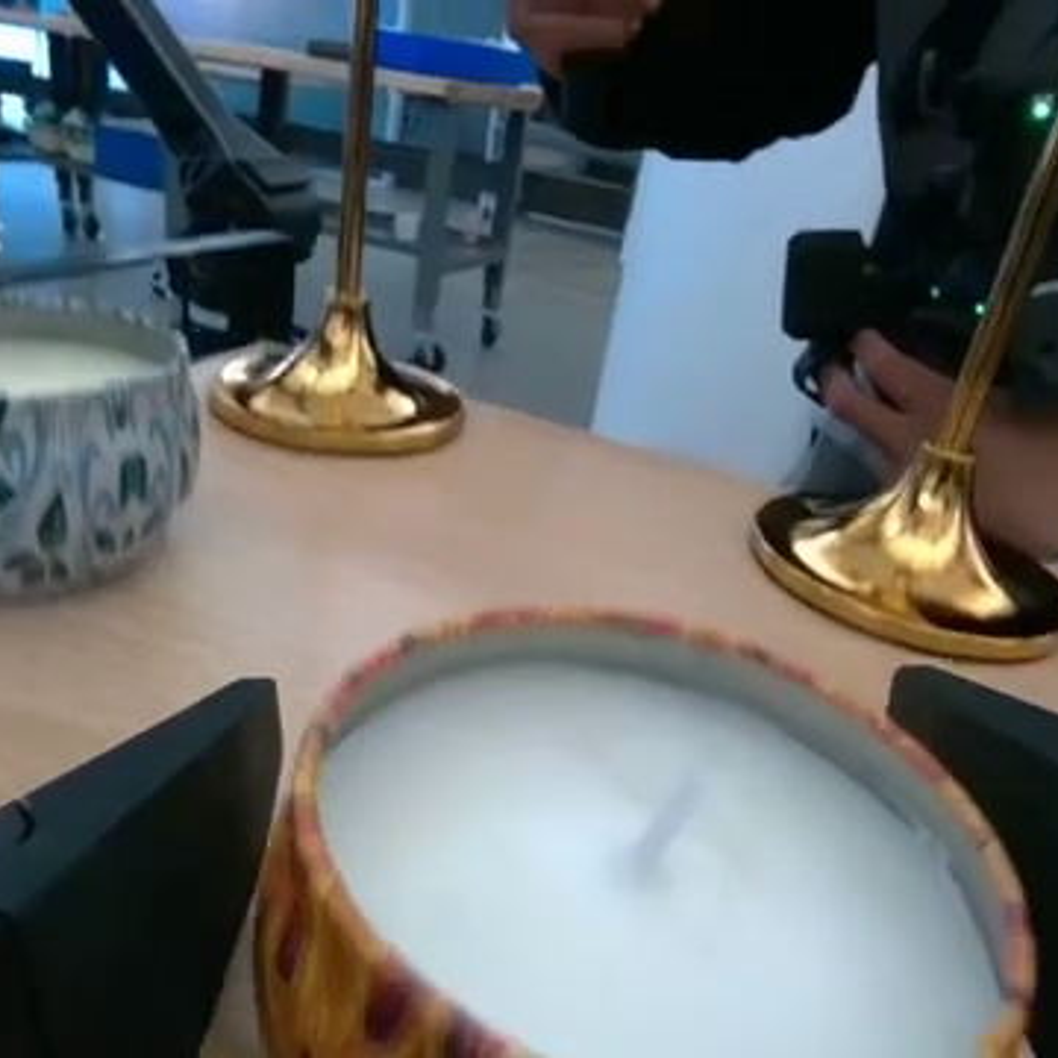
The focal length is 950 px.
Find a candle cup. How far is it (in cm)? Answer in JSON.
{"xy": [368, 988], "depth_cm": 6.0}
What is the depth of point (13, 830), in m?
0.070
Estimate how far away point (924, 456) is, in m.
0.196
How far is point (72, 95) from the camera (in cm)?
398.2
